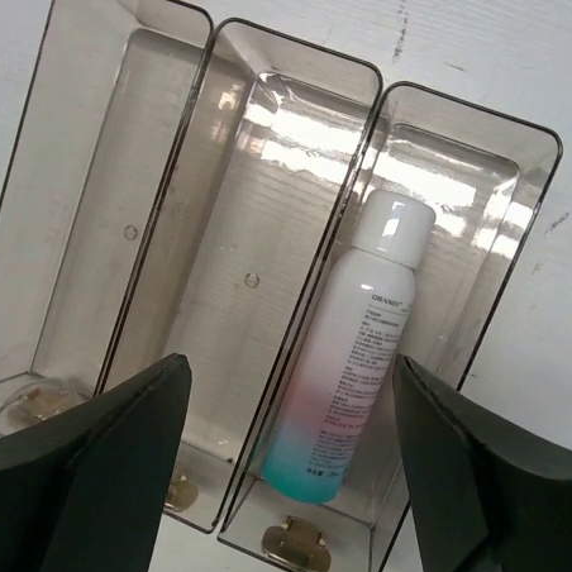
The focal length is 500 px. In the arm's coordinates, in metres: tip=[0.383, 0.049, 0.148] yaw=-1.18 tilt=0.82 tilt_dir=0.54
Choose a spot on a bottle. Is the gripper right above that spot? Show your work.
Bottle: at (363, 310)
Where the gripper would land: (327, 332)
Gap right in the image: about 0.018 m
Gap up in the image: about 0.011 m
Image right, in the arm's axes = (cos(yaw), sin(yaw)) = (cos(-1.18), sin(-1.18)) = (0.381, -0.925)
Image up, in the arm's axes = (-sin(yaw), cos(yaw)) = (0.925, 0.381)
Move = gap right * image right + gap up * image up = 0.018 * (0.381, -0.925) + 0.011 * (0.925, 0.381) = (0.017, -0.012) m
New position = tip + move = (0.383, 0.049) + (0.017, -0.012) = (0.400, 0.037) m
Distance to move = sqrt(0.017^2 + (-0.012)^2) = 0.021 m
Lined up (within 0.02 m)? 0.021 >= 0.02, so no
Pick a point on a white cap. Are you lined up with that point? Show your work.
White cap: at (394, 227)
Where the gripper would land: (327, 332)
Gap right in the image: about 0.030 m
Gap up in the image: about 0.050 m
Image right, in the arm's axes = (cos(yaw), sin(yaw)) = (cos(-1.18), sin(-1.18)) = (0.381, -0.925)
Image up, in the arm's axes = (-sin(yaw), cos(yaw)) = (0.925, 0.381)
Move = gap right * image right + gap up * image up = 0.030 * (0.381, -0.925) + 0.050 * (0.925, 0.381) = (0.058, -0.009) m
New position = tip + move = (0.383, 0.049) + (0.058, -0.009) = (0.441, 0.040) m
Distance to move = sqrt(0.058^2 + (-0.009)^2) = 0.059 m
Lined up (within 0.02 m)? 0.059 >= 0.02, so no
